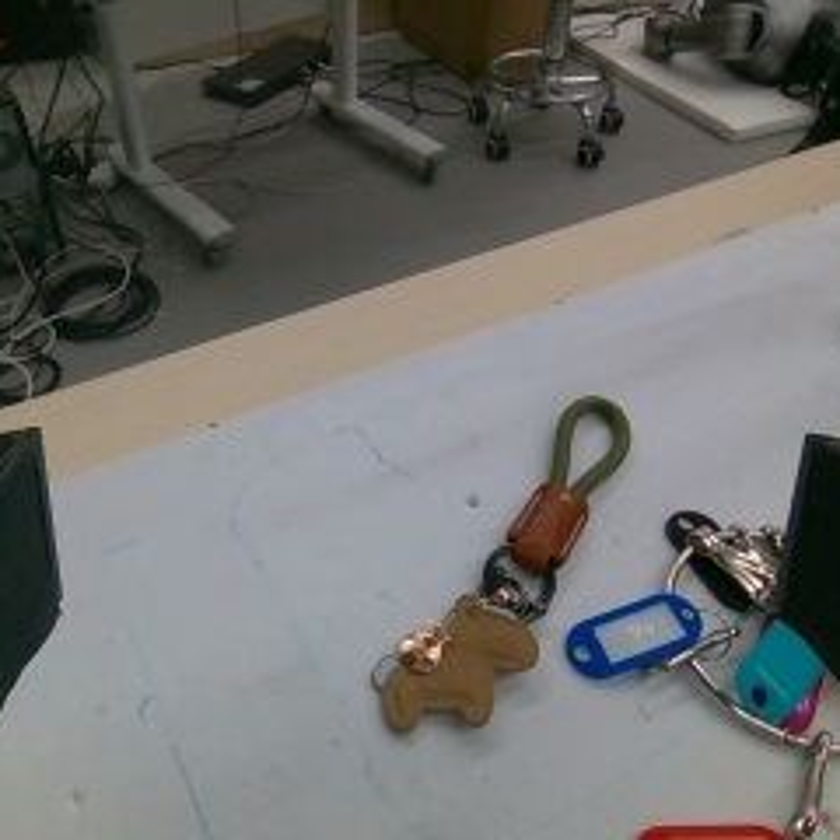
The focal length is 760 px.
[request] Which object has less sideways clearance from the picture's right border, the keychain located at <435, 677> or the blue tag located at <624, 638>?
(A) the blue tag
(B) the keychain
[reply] (A)
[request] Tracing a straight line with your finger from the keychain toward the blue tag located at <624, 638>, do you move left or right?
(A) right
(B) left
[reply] (A)
